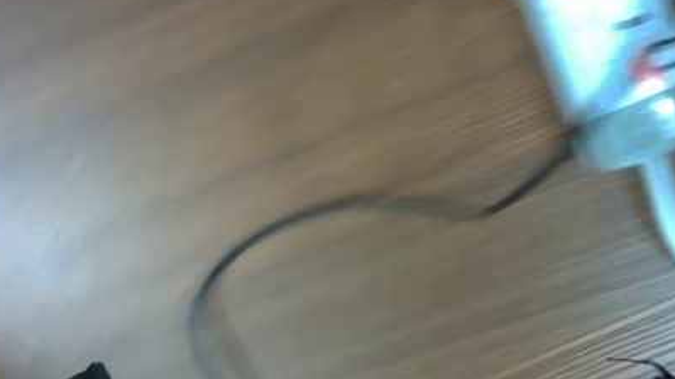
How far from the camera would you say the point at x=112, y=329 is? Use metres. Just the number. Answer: 0.331
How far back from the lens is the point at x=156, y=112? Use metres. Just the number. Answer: 0.316
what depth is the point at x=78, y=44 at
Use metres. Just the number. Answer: 0.314
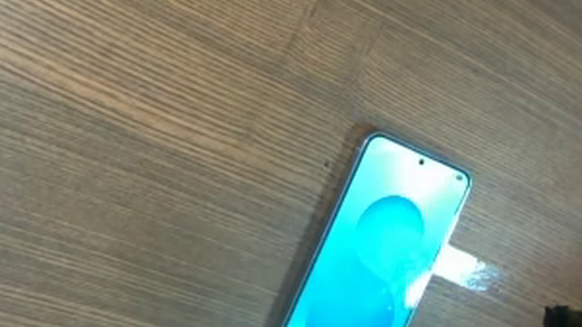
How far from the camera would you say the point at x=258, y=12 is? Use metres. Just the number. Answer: 0.293
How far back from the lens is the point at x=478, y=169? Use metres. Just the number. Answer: 0.359
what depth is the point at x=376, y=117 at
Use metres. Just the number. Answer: 0.328
